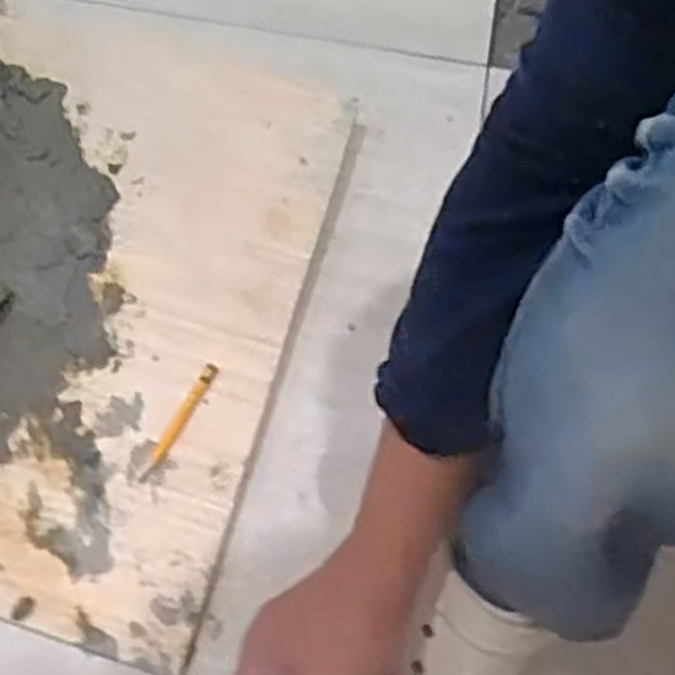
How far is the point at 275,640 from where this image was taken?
50.9cm

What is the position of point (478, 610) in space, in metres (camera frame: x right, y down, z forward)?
(0.076, 0.149, 0.542)

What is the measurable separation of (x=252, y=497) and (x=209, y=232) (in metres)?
0.201

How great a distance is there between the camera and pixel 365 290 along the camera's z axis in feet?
2.323

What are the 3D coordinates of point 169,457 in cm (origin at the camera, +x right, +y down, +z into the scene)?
(-11.6, 8.0, 62.8)

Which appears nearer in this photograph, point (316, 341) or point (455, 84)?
point (316, 341)

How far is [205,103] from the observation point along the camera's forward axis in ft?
2.400

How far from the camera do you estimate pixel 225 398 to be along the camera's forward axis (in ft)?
2.118

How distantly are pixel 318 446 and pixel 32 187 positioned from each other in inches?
11.69

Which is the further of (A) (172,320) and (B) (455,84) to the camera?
(B) (455,84)

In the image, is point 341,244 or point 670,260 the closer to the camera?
point 670,260

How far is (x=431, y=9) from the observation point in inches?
32.77

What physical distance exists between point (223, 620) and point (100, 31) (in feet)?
1.694

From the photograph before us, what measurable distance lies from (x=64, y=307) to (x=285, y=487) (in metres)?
0.206

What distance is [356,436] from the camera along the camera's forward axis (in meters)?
0.674

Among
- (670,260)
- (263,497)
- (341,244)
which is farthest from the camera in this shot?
(341,244)

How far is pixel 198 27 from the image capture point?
31.70 inches

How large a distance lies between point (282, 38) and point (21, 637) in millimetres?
537

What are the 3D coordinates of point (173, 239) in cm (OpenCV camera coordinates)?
(-12.7, -7.5, 68.6)

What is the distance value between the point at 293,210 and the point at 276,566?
0.261 m

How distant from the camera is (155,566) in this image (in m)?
0.606

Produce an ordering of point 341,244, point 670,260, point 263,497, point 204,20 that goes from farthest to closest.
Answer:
point 204,20 > point 341,244 > point 263,497 > point 670,260

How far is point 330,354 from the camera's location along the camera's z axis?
0.682 meters
